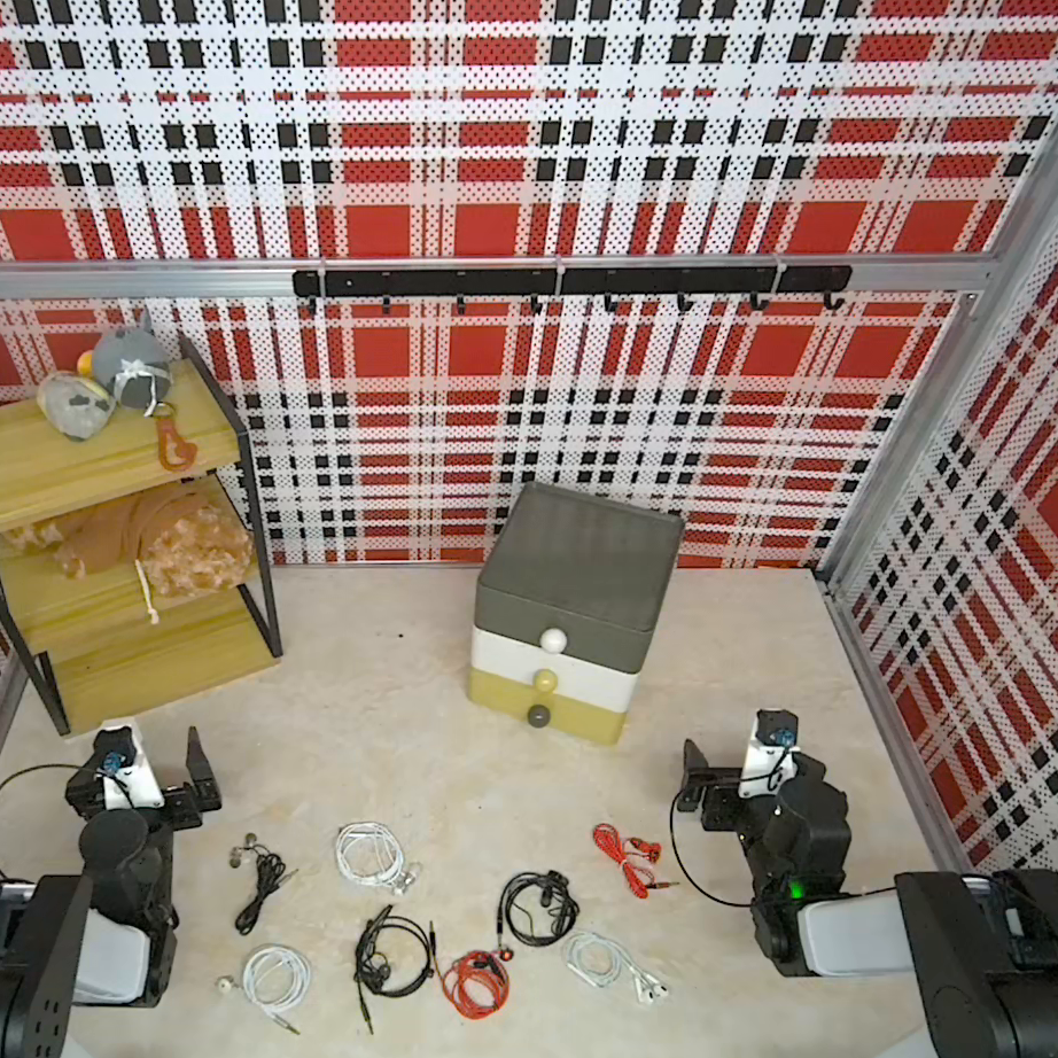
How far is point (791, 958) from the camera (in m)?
0.705
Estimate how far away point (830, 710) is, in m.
1.089
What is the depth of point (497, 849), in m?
0.965
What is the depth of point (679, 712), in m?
1.075
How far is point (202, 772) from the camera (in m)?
0.832
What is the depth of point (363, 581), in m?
1.281
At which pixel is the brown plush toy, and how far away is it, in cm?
(180, 543), 89.8 cm
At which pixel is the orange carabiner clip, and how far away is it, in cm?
(176, 457), 86.8 cm
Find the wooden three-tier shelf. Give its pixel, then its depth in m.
(135, 575), 0.955 m
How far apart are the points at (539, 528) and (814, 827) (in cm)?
65.0
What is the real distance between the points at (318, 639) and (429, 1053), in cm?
55.3
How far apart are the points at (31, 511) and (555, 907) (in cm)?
67.4
